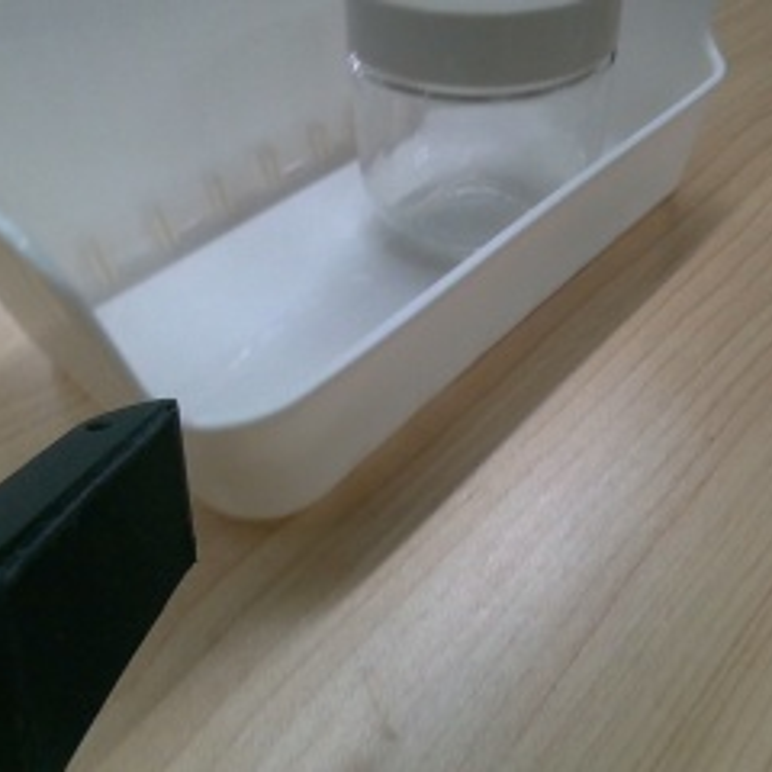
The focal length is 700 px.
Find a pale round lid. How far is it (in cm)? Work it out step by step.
Pixel: (448, 43)
Edges: (352, 45), (612, 45)
Apparent size = 612 - 352 = 260 px
True size: about 7.0 cm
Depth = focal length * true size / apparent size = 700 * 7.0 / 260 = 18.8 cm
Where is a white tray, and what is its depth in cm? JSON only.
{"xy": [114, 136], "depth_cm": 22.1}
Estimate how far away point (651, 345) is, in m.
0.22
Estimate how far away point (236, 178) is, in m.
0.26
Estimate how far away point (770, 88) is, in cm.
33.5
